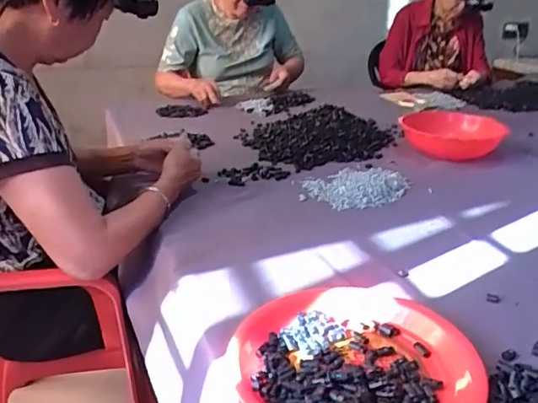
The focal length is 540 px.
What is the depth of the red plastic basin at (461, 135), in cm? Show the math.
Endpoints: (398, 120), (509, 134)
Physical size ≈ 26.9 cm
Size in the image = √((509 - 398)² + (134 - 120)²) = 112 px
Depth = focal length × physical size / size in the image = 540 × 26.9 / 112 = 129.7 cm
